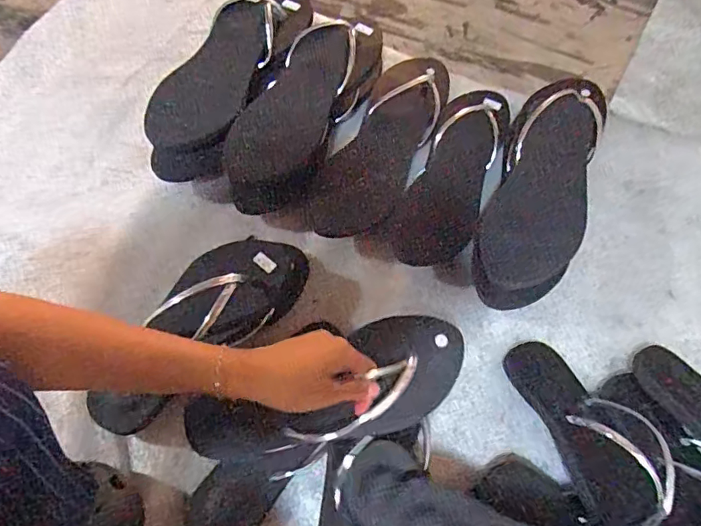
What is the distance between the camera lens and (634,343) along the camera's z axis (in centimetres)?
59.2

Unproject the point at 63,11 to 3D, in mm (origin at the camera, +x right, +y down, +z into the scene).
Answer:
(-413, -362, 755)

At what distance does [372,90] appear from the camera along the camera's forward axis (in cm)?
71.3

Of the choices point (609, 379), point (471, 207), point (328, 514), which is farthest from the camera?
point (471, 207)

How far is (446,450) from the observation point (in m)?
0.54

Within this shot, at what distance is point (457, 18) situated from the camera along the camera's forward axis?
82.1 centimetres

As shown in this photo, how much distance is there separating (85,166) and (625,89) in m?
0.75

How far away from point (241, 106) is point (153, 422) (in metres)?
0.37

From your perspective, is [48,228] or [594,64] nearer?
[48,228]

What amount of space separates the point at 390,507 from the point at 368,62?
1.832 feet

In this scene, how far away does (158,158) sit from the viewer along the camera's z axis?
60.9cm

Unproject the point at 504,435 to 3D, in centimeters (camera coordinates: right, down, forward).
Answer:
(16.1, 18.0, 54.7)

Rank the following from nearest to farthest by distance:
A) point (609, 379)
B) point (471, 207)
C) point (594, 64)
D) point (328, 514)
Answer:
1. point (328, 514)
2. point (609, 379)
3. point (471, 207)
4. point (594, 64)

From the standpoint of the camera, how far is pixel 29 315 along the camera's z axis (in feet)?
1.08

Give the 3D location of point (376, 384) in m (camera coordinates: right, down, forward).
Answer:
(0.022, 0.101, 0.436)

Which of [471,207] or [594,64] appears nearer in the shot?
[471,207]

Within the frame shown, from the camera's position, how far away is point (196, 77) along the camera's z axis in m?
0.62

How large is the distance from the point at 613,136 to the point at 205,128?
1.770 feet

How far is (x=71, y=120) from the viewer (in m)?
0.69

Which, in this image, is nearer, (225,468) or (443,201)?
(225,468)

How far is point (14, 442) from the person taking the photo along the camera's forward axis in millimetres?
332

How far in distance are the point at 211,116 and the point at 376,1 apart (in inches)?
14.81

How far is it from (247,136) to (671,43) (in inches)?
26.13
